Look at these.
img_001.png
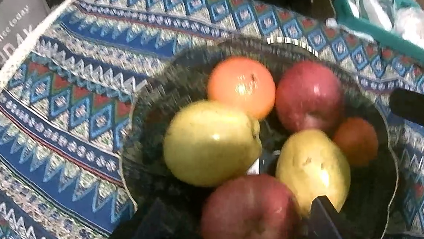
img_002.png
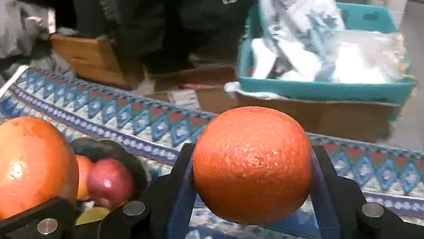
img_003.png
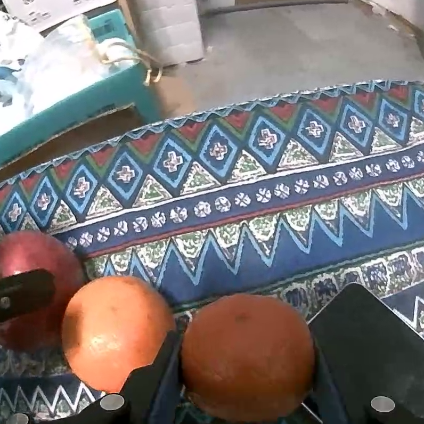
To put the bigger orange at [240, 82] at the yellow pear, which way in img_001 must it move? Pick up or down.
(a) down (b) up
a
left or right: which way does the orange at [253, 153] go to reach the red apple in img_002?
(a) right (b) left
b
